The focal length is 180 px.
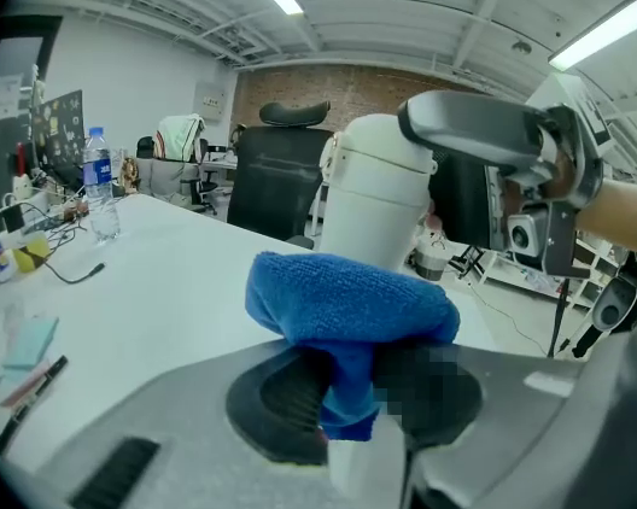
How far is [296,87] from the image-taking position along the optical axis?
226.6 cm

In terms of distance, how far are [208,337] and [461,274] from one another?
2.66 m

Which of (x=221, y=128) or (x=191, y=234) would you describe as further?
(x=221, y=128)

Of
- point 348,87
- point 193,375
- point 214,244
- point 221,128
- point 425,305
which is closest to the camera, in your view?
point 425,305

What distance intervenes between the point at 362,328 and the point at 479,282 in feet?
9.07

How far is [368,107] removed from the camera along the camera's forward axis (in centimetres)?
207.6

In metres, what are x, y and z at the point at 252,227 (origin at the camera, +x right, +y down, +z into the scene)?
(-0.314, -0.126, 0.856)

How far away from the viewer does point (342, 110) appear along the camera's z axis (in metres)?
2.21

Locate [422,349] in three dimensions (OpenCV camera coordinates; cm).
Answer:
(4.9, 4.7, 7.5)

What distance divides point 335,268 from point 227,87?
415.5 cm

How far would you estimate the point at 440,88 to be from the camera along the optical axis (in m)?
1.59

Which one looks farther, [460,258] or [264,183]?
[460,258]

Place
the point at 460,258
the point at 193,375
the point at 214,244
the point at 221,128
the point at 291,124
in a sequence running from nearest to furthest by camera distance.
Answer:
the point at 193,375 → the point at 214,244 → the point at 291,124 → the point at 460,258 → the point at 221,128

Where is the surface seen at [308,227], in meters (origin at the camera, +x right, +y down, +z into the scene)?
(-0.153, -0.397, 2.669)

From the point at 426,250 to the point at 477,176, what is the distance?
1.93 meters

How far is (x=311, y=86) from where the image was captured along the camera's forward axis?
86.24 inches

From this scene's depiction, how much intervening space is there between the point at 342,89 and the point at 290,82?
2.946 ft

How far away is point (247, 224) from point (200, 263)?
60.2 centimetres

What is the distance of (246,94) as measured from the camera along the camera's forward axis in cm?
254.5

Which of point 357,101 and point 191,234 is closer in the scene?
point 191,234

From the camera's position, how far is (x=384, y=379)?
3.17 inches

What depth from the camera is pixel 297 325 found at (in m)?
0.08

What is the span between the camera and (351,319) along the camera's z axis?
75 millimetres
